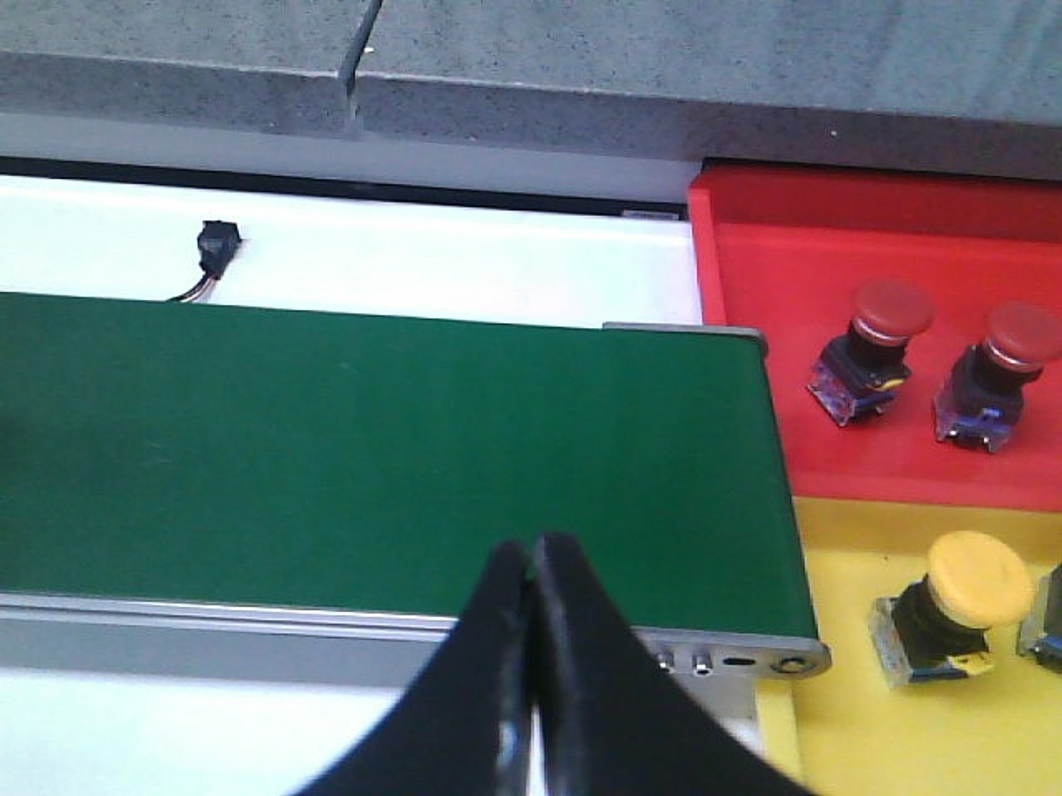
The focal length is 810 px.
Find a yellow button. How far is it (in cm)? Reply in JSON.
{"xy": [979, 579], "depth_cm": 30.2}
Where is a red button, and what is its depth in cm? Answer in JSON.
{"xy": [893, 307], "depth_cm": 39.4}
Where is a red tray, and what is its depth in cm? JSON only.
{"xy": [787, 239], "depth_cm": 54.1}
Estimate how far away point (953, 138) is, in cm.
48.6
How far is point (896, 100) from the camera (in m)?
0.483
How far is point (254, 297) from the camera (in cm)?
49.3
